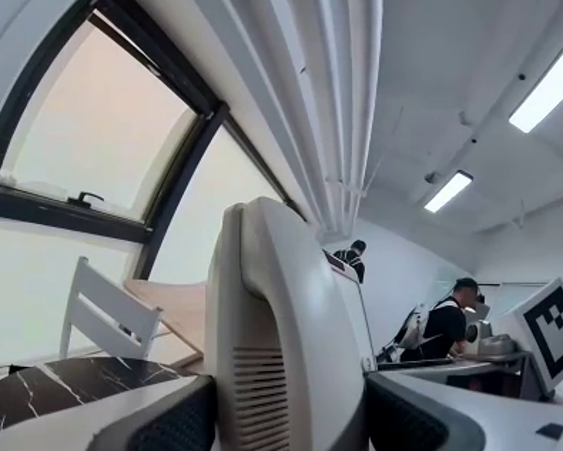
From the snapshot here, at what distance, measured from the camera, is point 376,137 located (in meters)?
3.04

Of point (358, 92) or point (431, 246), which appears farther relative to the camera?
point (431, 246)

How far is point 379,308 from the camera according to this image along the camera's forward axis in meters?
3.65

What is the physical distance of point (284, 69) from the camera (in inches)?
44.17

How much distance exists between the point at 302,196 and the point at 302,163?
0.49m

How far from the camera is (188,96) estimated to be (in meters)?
1.06

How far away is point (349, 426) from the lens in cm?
5.3

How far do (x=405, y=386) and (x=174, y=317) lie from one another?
86.6 cm

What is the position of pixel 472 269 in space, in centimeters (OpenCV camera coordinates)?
(376.4, 69.0, 332.9)

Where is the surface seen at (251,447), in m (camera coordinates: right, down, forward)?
(-0.013, 0.084, 0.056)

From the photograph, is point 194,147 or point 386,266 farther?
point 386,266

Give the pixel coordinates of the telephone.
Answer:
(285, 407)

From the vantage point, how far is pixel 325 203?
3.02 metres

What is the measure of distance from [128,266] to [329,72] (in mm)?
1492

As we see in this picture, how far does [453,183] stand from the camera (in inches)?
87.20

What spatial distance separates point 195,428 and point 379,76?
2.87 metres

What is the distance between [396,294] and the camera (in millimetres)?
3635

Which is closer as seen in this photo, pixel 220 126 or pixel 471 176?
pixel 220 126
